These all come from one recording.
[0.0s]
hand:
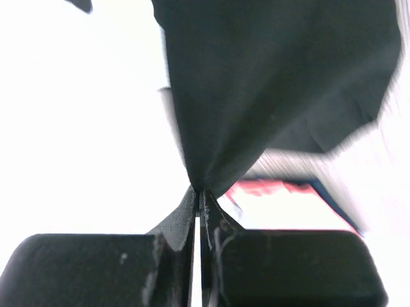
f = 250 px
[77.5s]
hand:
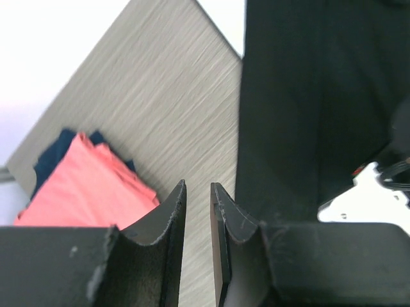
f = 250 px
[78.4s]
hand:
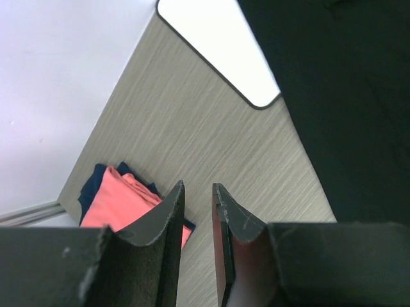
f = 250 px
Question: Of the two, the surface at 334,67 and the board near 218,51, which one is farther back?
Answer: board near 218,51

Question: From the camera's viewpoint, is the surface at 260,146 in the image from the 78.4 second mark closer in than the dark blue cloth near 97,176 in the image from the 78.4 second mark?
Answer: Yes.

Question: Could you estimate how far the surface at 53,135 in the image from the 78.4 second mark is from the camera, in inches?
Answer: 19.5

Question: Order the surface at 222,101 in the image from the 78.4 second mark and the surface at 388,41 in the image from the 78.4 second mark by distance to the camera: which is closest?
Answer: surface at 388,41 in the image from the 78.4 second mark

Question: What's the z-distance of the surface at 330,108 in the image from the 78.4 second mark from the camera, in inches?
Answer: 14.5

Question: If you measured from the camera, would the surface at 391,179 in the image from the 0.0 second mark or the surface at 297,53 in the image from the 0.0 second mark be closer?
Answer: surface at 297,53 in the image from the 0.0 second mark

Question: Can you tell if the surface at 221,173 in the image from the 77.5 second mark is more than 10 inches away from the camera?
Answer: Yes.

